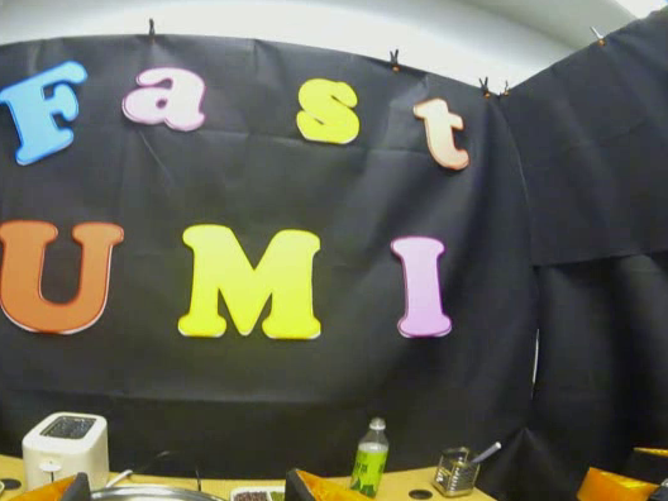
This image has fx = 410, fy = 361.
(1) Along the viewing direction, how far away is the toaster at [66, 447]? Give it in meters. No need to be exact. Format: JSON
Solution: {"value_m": 0.46}
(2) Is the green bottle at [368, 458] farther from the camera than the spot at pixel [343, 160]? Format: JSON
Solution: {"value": false}
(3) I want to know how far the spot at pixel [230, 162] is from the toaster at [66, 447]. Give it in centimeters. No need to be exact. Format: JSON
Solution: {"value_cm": 85}
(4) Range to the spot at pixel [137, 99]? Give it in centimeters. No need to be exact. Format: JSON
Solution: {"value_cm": 99}
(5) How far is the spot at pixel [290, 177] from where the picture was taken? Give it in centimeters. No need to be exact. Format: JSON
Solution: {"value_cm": 108}
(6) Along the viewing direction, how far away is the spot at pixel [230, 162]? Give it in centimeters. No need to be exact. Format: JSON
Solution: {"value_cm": 103}
